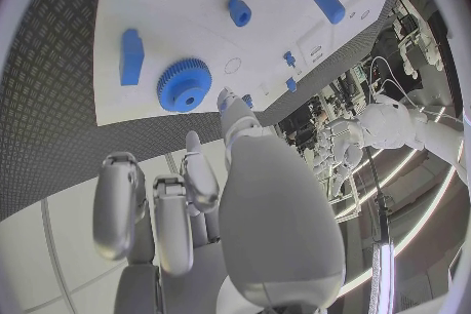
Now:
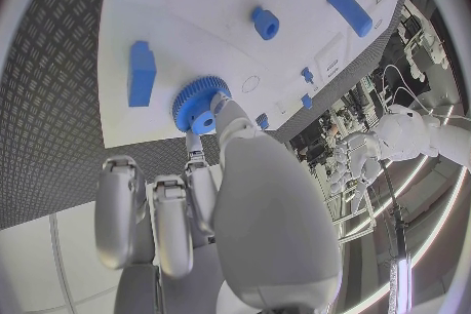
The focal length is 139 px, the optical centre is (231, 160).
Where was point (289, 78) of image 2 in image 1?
[272, 61]
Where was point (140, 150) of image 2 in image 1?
[129, 128]
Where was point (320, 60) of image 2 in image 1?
[303, 45]
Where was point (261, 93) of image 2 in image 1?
[243, 75]
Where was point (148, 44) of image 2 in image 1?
[137, 32]
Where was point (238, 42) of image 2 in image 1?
[217, 28]
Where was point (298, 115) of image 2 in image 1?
[283, 98]
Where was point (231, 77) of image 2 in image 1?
[212, 59]
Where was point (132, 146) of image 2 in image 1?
[123, 123]
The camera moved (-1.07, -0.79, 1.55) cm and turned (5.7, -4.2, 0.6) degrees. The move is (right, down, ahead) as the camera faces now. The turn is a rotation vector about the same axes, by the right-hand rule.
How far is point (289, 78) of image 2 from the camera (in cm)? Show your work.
In image 1: (272, 61)
Lens distortion: too large to triangulate
Depth ≈ 18.3 cm
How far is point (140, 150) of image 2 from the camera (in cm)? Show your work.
In image 1: (129, 128)
Lens distortion: too large to triangulate
Depth ≈ 15.4 cm
